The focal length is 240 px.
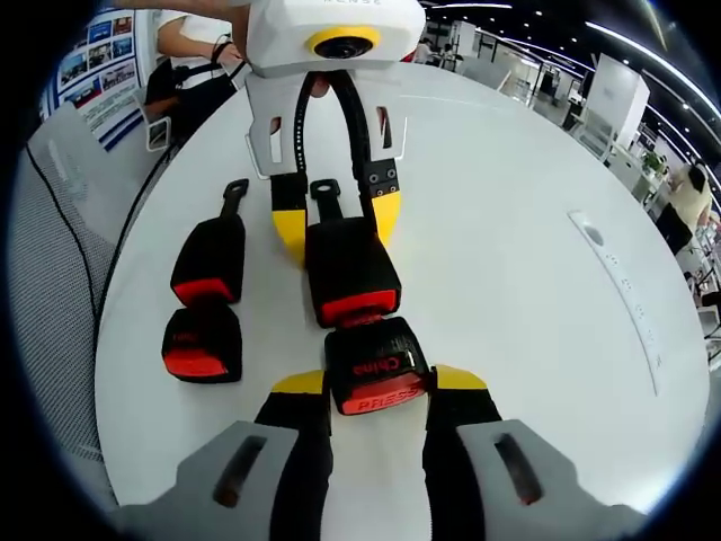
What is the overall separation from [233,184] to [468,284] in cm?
26.0

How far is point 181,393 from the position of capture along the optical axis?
0.108 m

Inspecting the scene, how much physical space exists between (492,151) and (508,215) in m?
0.189

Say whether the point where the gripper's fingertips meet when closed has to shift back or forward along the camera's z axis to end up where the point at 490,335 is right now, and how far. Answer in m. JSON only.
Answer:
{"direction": "forward", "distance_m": 0.025}

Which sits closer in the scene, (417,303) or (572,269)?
(417,303)

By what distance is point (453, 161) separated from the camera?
29.6cm

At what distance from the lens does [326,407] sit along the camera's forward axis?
80 millimetres

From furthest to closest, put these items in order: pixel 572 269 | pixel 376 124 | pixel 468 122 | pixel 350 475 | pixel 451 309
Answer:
pixel 468 122
pixel 572 269
pixel 451 309
pixel 376 124
pixel 350 475

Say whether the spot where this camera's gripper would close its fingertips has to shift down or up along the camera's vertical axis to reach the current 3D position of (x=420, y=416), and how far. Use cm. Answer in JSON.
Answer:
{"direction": "down", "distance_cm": 2.4}

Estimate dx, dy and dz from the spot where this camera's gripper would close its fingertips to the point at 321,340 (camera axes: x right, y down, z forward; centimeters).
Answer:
(-3.4, -1.7, 1.8)

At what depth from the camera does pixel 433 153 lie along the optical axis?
0.993 feet

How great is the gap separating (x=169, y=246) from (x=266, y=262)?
0.418 feet

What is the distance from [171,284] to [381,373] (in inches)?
5.85

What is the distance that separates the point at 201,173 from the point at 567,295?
48.1 centimetres

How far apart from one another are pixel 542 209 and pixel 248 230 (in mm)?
353

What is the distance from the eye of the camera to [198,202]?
0.224m

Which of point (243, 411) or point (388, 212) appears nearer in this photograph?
point (243, 411)

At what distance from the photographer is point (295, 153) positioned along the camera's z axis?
12.2 cm

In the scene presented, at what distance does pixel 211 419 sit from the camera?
10.3 cm

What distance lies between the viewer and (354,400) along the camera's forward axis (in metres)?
0.105

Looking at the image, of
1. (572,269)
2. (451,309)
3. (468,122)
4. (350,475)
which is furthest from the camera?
(468,122)

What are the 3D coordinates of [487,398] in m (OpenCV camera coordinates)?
(0.045, 0.049, 0.073)

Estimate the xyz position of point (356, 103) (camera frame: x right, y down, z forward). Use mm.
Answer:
(-8, -99, 117)

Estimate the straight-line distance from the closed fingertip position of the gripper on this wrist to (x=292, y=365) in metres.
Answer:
0.052

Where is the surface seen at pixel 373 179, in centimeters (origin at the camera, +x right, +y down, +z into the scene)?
(0.3, -5.8, 14.7)

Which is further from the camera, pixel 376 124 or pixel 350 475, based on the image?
pixel 376 124

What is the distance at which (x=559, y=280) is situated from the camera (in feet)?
0.602
